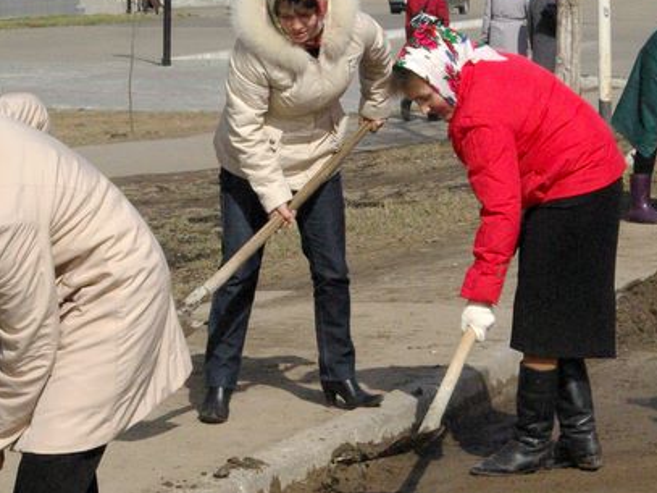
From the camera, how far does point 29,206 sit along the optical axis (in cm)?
452

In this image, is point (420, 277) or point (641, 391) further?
point (420, 277)

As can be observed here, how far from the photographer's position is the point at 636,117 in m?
12.9

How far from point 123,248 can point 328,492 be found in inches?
97.4

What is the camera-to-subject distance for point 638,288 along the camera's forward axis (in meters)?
10.4

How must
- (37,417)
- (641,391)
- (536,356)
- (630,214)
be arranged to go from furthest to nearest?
(630,214) → (641,391) → (536,356) → (37,417)

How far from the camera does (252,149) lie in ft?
24.6

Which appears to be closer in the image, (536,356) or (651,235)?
(536,356)

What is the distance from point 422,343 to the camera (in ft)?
29.8

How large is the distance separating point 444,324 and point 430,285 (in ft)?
3.93

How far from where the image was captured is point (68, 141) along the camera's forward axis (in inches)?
854

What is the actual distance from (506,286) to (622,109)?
10.4ft

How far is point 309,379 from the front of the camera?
8.44 m

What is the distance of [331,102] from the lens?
24.9 ft

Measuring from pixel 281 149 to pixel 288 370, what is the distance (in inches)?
52.6

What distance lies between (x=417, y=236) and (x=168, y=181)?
5.61m

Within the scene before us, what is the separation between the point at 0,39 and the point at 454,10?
1130 cm

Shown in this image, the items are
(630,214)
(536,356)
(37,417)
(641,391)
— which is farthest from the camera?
(630,214)

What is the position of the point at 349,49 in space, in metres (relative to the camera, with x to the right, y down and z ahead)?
(0.08, -0.73, 7.43)

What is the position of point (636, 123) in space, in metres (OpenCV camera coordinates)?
(2.00, -0.80, 12.88)

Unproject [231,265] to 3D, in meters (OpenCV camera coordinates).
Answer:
(-0.35, 0.07, 7.40)

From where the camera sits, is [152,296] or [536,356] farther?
[536,356]

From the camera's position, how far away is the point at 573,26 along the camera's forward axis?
21.3 metres
